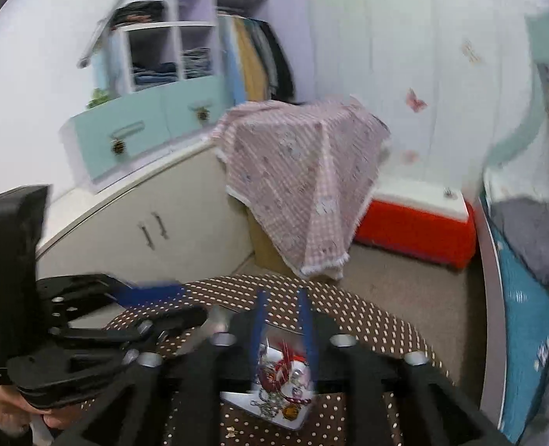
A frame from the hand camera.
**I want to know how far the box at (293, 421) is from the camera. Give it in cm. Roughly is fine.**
roughly 14 centimetres

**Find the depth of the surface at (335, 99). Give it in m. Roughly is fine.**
roughly 1.29 metres

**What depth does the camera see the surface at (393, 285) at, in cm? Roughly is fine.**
roughly 113 centimetres

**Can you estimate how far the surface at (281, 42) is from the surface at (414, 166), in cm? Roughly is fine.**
roughly 113 centimetres

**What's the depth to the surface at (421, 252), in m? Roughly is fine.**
roughly 1.17 metres

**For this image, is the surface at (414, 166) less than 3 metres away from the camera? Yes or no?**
yes

